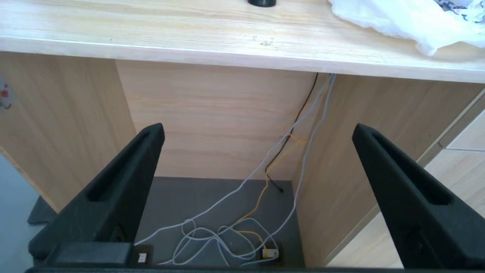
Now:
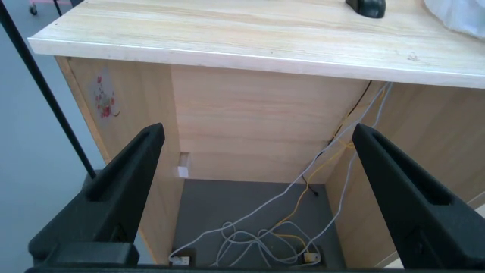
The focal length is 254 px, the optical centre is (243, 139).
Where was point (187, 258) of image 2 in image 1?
[144, 254]
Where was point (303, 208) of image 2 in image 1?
[266, 204]
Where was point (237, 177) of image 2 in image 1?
[201, 173]
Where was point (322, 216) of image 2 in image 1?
[285, 212]
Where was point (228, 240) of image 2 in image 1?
[187, 237]
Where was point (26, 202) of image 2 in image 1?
out of view
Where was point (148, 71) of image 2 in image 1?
[71, 65]
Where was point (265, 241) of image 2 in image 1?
[224, 237]
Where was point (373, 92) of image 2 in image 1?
[319, 86]
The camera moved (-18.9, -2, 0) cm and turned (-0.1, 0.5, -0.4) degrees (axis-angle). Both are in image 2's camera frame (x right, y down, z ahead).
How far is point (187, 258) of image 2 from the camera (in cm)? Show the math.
In image 1: (144, 254)
Lens distortion: small
Without the rotation = (144, 254) rotated by (0.1, -0.5, 0.4) degrees = (141, 253)
Shift in x = 141 - 187 = -46 px
Pixels from centre = 141 - 243 = -102 px
Depth = (focal length * move right - pixels from centre * move ahead) / shift = (254 * (-18.9) - (-102) * 0) / (-46) = (-4800.6 - 0) / (-46) = -4800.6 / (-46) = 104.4 cm
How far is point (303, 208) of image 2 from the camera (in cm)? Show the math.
In image 1: (266, 204)
Lens distortion: small
Without the rotation = (266, 204) rotated by (0.1, -0.5, 0.4) degrees = (263, 204)
Shift in x = 263 - 303 = -40 px
Pixels from centre = 263 - 243 = 20 px
Depth = (focal length * move right - pixels from centre * move ahead) / shift = (254 * (-18.9) - 20 * 0) / (-40) = (-4800.6 - 0) / (-40) = -4800.6 / (-40) = 120.0 cm
